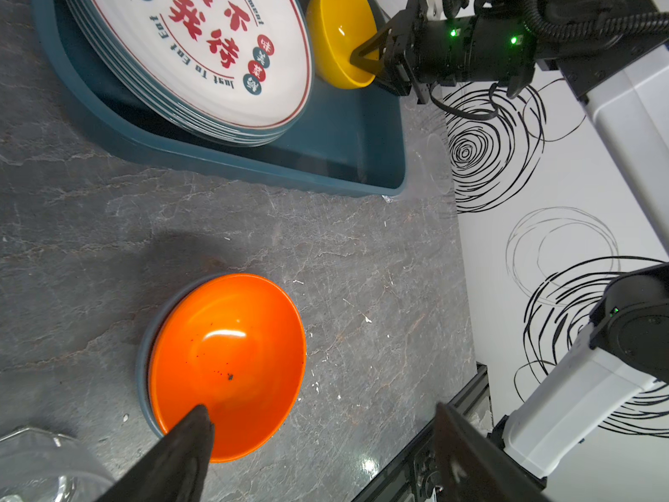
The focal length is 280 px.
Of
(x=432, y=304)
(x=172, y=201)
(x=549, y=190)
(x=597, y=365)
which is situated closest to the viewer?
(x=172, y=201)

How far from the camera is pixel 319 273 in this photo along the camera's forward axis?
1.115ft

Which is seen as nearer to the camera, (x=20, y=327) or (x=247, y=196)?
(x=20, y=327)

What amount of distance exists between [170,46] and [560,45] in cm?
32.1

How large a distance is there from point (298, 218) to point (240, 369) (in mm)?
161

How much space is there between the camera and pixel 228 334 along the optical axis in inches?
9.16

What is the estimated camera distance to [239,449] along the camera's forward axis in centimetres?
18.6

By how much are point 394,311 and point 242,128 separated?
0.33 m

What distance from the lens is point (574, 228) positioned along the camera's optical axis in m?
0.62

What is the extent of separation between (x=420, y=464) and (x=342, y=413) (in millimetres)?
193

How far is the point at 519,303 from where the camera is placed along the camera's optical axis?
0.68m

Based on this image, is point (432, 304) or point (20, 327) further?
point (432, 304)

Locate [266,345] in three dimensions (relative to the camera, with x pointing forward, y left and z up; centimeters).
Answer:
(24.3, 5.9, -7.7)

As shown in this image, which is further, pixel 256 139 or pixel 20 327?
pixel 256 139

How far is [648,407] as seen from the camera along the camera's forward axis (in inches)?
22.23

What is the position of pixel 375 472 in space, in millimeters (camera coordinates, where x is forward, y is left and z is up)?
(370, -53, -271)

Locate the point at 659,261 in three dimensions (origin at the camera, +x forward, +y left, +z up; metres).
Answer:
(0.548, -0.599, -0.018)

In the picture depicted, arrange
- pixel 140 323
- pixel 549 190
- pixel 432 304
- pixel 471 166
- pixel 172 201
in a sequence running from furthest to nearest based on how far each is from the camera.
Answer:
pixel 471 166 > pixel 549 190 > pixel 432 304 > pixel 172 201 > pixel 140 323

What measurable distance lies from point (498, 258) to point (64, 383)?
78.9cm

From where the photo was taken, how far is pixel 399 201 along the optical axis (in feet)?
1.66

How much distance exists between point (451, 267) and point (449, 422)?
1.985 feet

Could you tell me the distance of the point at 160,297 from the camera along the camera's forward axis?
0.21 meters

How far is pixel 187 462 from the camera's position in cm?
7.5
